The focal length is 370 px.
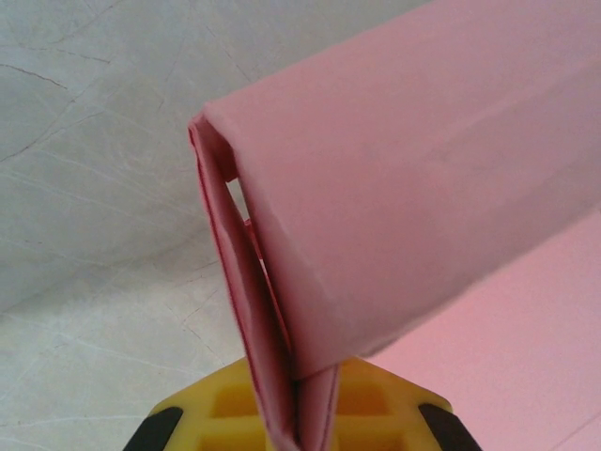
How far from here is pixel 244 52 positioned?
0.143 meters

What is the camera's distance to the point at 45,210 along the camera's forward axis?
0.413 feet

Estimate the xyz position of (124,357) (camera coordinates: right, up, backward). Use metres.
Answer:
(-0.062, -0.048, -0.134)

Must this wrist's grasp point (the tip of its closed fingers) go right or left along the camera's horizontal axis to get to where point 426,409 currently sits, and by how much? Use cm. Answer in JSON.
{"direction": "right", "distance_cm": 2.1}

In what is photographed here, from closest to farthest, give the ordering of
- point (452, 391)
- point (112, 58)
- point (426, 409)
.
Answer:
point (426, 409)
point (112, 58)
point (452, 391)

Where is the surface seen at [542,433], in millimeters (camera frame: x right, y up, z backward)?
(121, -102, -179)

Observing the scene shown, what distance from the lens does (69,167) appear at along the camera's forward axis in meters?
0.127

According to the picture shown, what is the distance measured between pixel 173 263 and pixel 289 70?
8.8 centimetres

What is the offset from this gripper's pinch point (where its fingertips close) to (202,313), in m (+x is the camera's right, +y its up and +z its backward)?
(-0.036, 0.002, -0.048)

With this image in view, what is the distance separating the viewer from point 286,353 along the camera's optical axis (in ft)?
0.277

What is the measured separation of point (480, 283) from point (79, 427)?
0.168 m

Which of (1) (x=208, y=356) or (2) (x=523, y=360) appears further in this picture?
(2) (x=523, y=360)

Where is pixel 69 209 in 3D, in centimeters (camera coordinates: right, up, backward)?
(-7.9, 0.6, -12.8)

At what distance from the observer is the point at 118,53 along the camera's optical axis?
0.429 ft

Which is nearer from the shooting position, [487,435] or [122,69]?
[122,69]

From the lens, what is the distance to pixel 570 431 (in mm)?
184

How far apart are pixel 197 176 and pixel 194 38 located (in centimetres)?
5.2

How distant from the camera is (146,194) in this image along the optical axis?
13.4 centimetres

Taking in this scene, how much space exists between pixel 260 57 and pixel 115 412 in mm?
144

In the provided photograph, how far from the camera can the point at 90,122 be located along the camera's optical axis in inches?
5.08

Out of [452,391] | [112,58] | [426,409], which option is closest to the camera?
[426,409]

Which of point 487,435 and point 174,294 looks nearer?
point 174,294

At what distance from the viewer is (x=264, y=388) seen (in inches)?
2.72

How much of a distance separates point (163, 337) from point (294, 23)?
13.3 centimetres

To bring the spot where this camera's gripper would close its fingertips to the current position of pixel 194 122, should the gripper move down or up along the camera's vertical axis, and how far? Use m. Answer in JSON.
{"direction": "up", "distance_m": 0.074}

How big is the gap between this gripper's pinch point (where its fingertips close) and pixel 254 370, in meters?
0.023
